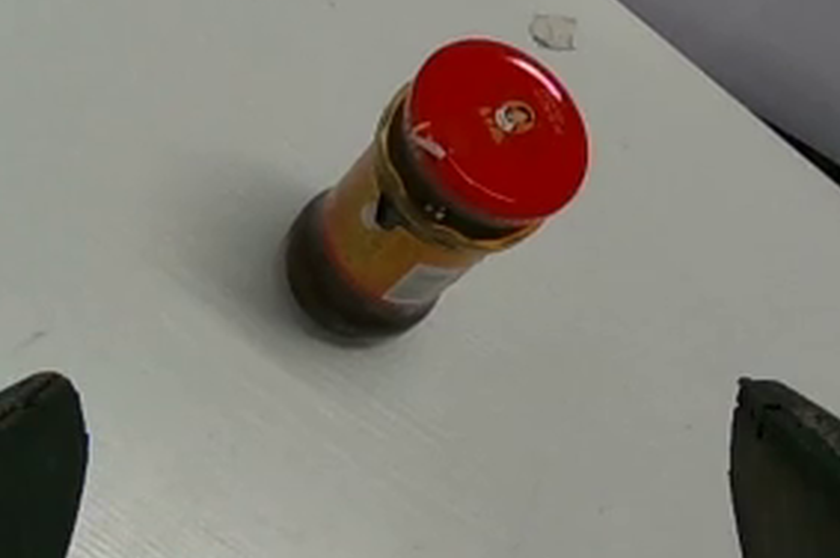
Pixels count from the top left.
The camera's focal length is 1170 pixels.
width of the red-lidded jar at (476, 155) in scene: 5.4 cm
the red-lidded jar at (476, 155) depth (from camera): 37.2 cm
